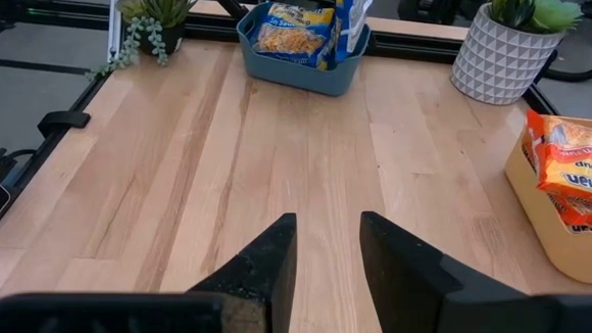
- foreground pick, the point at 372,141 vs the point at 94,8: the point at 372,141
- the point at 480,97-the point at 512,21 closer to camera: the point at 512,21
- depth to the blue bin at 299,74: 51 cm
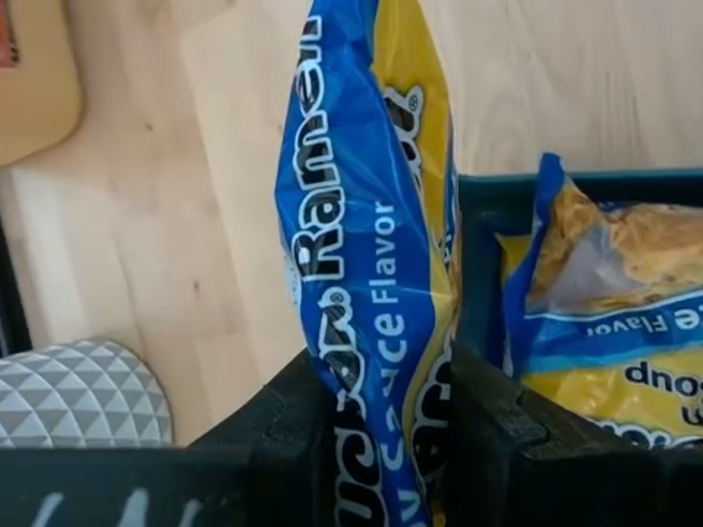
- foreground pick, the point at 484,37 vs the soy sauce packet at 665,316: the soy sauce packet at 665,316
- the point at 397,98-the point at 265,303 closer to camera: the point at 397,98
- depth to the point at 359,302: 7 cm
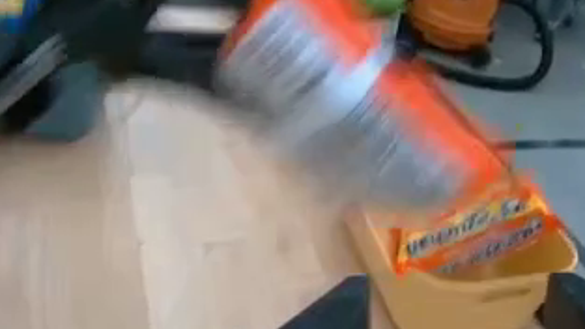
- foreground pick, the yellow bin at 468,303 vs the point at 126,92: the yellow bin at 468,303
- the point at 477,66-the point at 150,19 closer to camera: the point at 150,19
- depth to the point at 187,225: 52 cm
